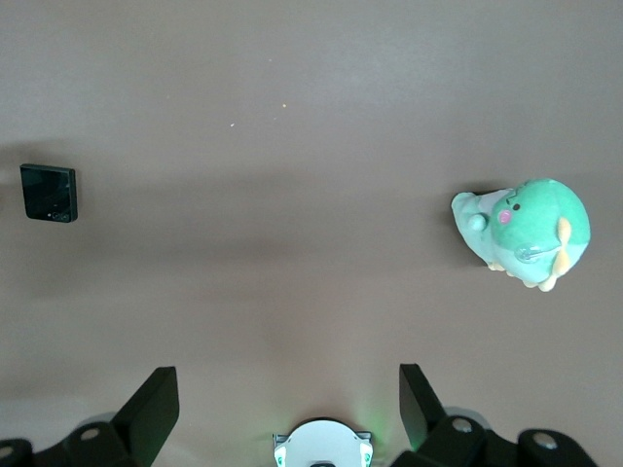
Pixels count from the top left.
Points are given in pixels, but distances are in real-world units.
[INFO] the point at <479, 403>–the point at <537, 197> distance: 0.455m
[INFO] the point at <479, 403> depth value: 0.697m
[INFO] farther target (the point at <49, 201>, the point at <537, 197>): the point at <49, 201>
